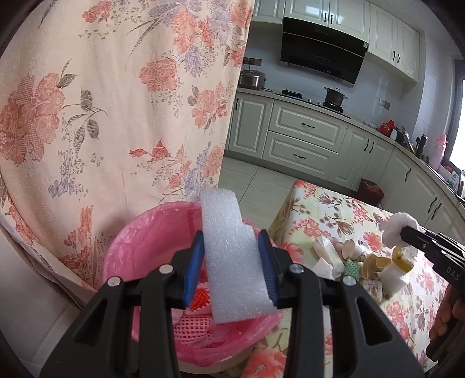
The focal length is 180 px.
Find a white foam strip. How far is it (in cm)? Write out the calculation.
Location: (230, 250)
Endpoints: (205, 258), (258, 248)
Size in pixels = √((258 − 205)² + (258 − 248)²) = 54 px
True size ≈ 3.3 cm
Distance = focal length × true size ÷ size in pixels = 180 × 3.3 ÷ 54 = 11.0 cm
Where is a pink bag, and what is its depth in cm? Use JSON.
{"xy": [139, 233], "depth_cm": 25.0}
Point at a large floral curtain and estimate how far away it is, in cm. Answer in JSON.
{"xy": [116, 116], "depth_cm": 22.0}
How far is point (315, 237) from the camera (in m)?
0.366
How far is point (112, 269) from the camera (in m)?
0.183
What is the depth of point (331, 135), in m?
1.457
